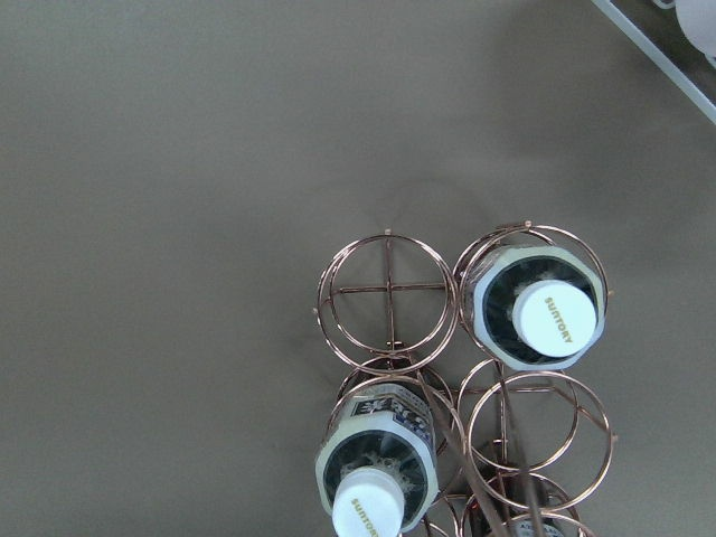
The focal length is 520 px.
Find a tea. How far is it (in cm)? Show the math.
Location: (537, 304)
Endpoints: (534, 246), (534, 369)
Apparent span = 369 − 246 = 123 px
True span ≈ 6.7 cm
Depth = focal length × true span ÷ apparent span = 520 × 6.7 ÷ 123 = 28.3 cm
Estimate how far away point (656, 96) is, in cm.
41.3
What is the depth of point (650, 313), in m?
0.43
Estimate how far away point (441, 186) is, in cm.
42.9
